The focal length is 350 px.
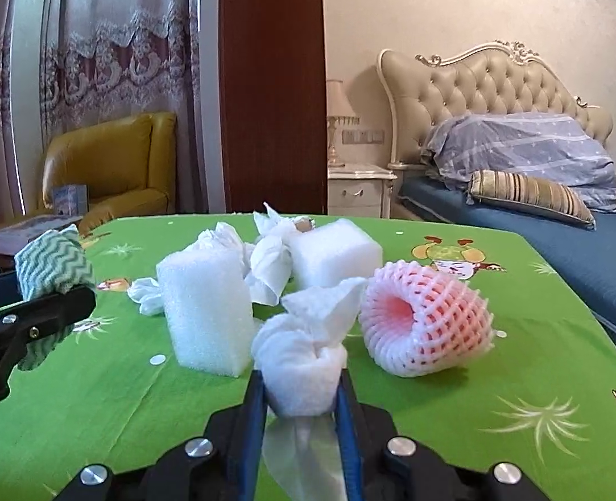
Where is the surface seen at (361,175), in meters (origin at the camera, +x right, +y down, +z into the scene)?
(0.272, -0.387, 1.764)

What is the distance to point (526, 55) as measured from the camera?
184.1 cm

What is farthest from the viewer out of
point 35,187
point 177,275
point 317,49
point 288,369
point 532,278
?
point 35,187

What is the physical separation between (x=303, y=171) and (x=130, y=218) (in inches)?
17.85

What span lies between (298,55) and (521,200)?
0.978 metres

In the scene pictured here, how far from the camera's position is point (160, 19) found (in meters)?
1.582

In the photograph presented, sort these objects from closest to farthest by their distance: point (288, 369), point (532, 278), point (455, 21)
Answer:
point (288, 369)
point (532, 278)
point (455, 21)

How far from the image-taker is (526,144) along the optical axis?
5.038 feet

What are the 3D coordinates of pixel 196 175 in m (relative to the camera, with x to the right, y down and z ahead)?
(-0.618, -0.431, 1.874)

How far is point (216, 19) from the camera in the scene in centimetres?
77.2

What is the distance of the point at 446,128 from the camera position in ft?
5.424

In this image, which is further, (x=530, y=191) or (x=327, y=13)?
(x=327, y=13)

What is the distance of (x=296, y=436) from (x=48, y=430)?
0.190m

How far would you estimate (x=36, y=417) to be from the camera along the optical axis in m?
0.173

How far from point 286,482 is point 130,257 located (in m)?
0.443

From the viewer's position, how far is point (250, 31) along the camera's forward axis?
0.778 meters

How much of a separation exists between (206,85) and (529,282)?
164.6 cm

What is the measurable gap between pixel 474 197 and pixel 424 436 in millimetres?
1329

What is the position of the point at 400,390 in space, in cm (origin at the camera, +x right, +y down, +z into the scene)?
(6.0, 8.9, 20.8)

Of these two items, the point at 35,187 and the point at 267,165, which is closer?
the point at 267,165

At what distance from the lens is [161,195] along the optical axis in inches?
60.31

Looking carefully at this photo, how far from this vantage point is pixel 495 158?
5.073 ft

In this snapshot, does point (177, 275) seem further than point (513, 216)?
No
